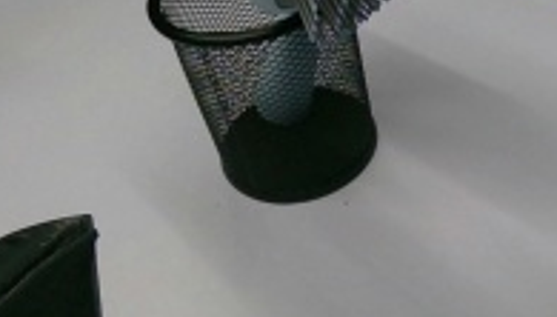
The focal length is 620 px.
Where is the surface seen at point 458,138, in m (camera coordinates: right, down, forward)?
(0.090, -0.010, 0.304)

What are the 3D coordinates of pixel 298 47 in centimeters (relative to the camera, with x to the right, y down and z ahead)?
(0.9, -4.4, 24.7)

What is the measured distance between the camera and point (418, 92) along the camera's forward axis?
1.098 ft

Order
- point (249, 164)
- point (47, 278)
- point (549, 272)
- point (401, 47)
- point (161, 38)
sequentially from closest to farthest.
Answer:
point (47, 278)
point (549, 272)
point (249, 164)
point (401, 47)
point (161, 38)

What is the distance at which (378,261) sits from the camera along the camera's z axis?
0.869ft

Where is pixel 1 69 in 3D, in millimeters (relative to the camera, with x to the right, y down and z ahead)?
(-194, -62, 461)

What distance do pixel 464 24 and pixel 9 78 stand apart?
30.8cm

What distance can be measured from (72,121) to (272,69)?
189mm

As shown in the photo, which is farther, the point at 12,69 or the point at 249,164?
the point at 12,69

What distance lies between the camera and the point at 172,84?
39.7 centimetres

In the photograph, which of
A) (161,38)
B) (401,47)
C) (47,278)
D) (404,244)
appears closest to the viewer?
(47,278)

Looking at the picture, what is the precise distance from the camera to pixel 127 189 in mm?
339

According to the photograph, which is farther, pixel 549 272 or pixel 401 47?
pixel 401 47

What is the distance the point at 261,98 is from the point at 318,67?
2.7cm

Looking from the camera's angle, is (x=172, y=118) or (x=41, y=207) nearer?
(x=41, y=207)

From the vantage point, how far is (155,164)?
1.142 feet

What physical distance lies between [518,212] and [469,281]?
0.042 metres

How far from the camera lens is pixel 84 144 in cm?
37.7

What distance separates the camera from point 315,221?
289 mm

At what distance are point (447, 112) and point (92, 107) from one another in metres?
0.219

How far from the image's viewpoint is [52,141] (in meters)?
0.386

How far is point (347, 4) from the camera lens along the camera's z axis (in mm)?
194

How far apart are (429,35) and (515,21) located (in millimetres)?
51
